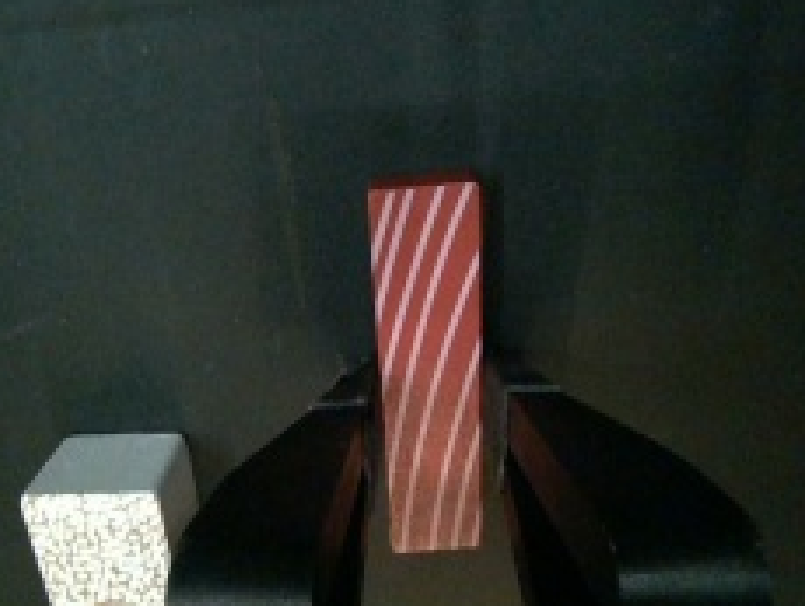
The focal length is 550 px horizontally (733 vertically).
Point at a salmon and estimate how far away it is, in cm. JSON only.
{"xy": [428, 348], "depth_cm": 12.7}
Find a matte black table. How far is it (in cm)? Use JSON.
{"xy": [155, 89], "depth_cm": 12.2}
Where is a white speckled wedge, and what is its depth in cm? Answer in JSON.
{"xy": [110, 558], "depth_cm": 13.6}
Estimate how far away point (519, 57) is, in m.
0.113
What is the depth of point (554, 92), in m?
0.114
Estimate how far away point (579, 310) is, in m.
0.128
